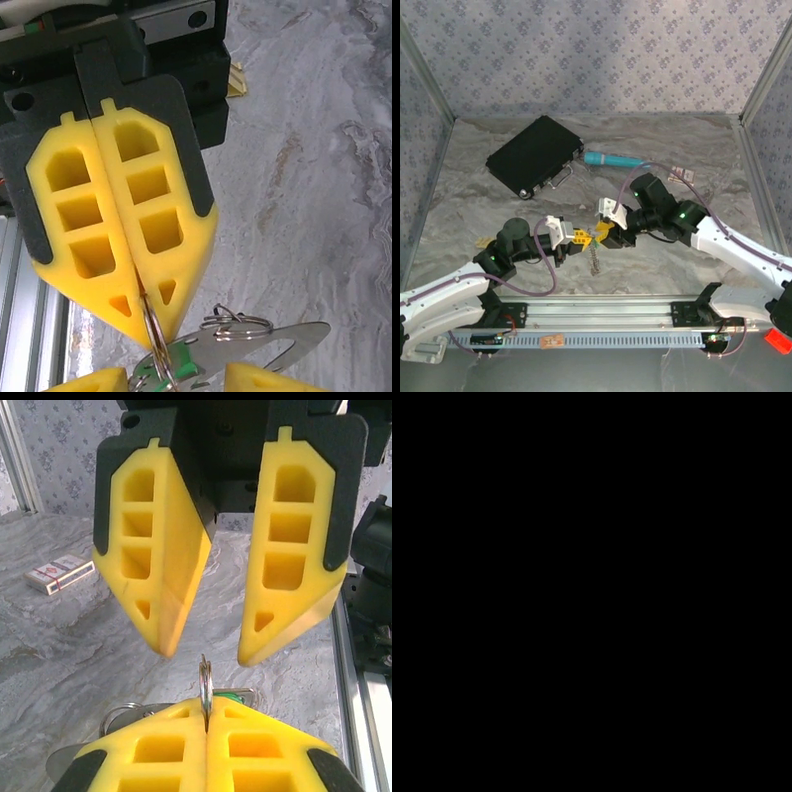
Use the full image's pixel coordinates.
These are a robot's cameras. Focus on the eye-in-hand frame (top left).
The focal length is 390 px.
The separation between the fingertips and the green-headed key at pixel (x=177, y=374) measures 0.6 in.
